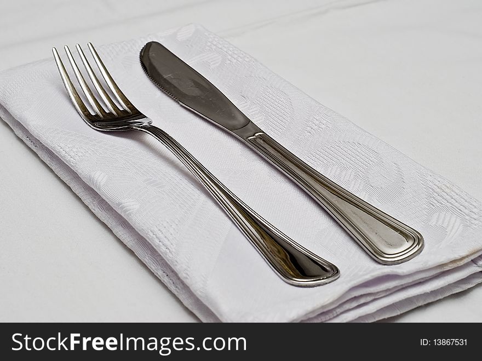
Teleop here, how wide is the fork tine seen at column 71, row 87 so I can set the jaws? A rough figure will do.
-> 5mm
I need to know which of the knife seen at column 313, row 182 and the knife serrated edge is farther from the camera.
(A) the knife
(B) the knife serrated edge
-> (B)
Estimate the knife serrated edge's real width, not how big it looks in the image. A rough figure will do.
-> 2mm
